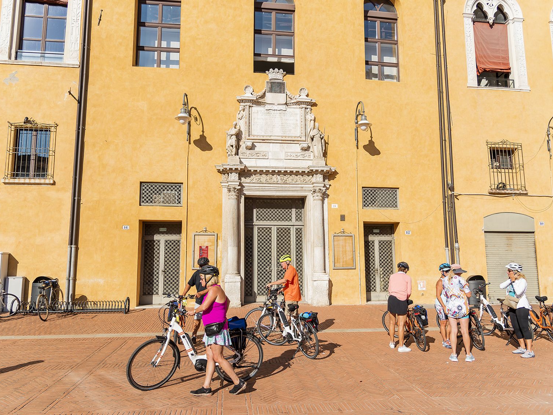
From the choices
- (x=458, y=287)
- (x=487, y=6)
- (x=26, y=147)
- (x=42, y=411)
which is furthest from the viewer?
(x=487, y=6)

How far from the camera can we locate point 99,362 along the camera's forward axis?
675cm

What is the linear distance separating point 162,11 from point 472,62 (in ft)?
38.1

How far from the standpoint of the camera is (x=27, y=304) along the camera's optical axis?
11850 millimetres

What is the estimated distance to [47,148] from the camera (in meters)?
12.8

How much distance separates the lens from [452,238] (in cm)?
1375

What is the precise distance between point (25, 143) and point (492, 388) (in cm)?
1395

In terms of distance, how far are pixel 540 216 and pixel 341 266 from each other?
7704 mm

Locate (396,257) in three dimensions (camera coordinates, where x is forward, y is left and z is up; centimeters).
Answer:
(1389, -421, -176)

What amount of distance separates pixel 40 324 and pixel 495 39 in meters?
18.1

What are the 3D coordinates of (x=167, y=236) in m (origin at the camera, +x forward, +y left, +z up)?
(13.21, 3.60, -0.95)

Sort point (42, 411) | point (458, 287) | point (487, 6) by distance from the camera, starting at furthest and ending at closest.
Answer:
point (487, 6), point (458, 287), point (42, 411)

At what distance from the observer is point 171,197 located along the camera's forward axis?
12984 millimetres

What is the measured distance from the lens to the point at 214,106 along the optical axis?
531 inches

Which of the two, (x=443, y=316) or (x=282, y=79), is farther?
(x=282, y=79)

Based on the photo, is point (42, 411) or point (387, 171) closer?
point (42, 411)

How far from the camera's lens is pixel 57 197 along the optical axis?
12.5 metres

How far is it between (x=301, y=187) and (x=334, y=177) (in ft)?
4.01

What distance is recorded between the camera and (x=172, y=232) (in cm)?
1323

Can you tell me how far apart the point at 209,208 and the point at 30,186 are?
5.53 metres

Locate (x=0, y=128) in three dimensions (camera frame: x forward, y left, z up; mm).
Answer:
(12589, 8669, 2470)

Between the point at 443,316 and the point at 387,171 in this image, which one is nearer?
the point at 443,316

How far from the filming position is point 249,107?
44.4 feet
